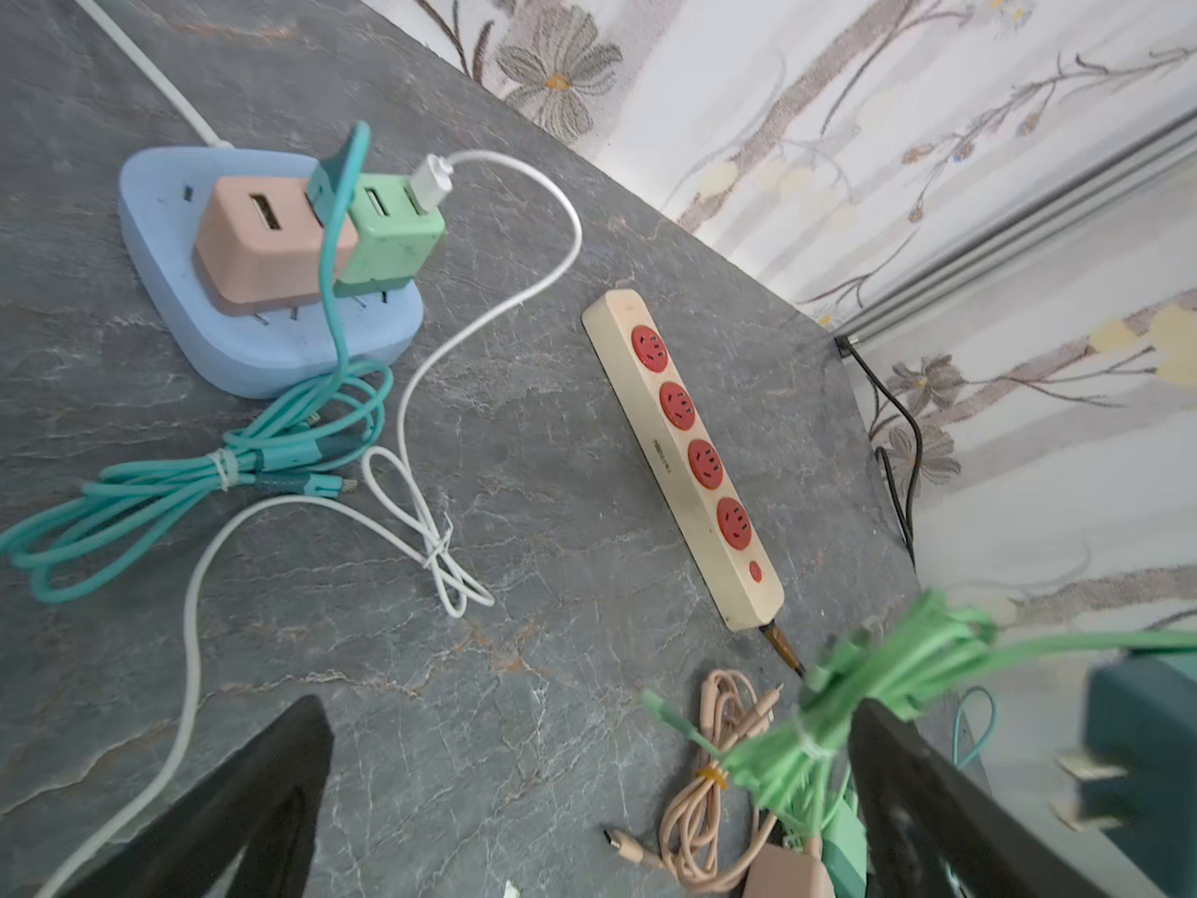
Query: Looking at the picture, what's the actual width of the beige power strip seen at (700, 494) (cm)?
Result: Best guess: 4.8 cm.
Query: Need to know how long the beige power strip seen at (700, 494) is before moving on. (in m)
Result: 0.240 m.
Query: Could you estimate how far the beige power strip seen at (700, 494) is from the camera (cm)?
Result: Roughly 34.8 cm from the viewpoint.
